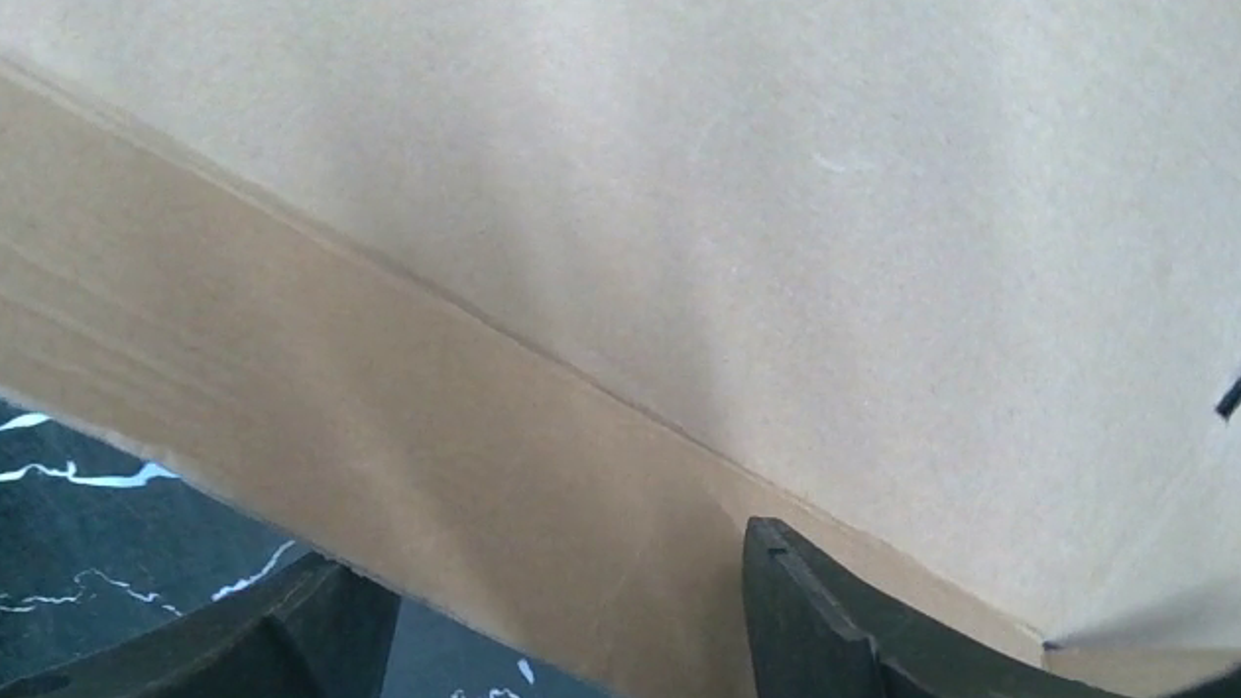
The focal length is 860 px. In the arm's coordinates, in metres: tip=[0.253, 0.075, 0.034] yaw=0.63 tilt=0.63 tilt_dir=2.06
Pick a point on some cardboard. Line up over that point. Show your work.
Cardboard: at (557, 260)
Going straight down, the gripper lands at: (568, 536)
Error right in the image: about -0.001 m
Error up in the image: about 0.046 m
Image right, in the arm's axes = (cos(yaw), sin(yaw)) = (cos(0.63), sin(0.63)) = (0.808, 0.589)
Image up, in the arm's axes = (-sin(yaw), cos(yaw)) = (-0.589, 0.808)
Move = error right * image right + error up * image up = -0.001 * (0.808, 0.589) + 0.046 * (-0.589, 0.808) = (-0.028, 0.037) m
Target = tip + move = (0.253, 0.075) + (-0.028, 0.037) = (0.225, 0.112) m
Distance to move = sqrt((-0.028)^2 + 0.037^2) = 0.046 m
Lined up to begin with (within 0.02 m)? 0.046 >= 0.02, so no
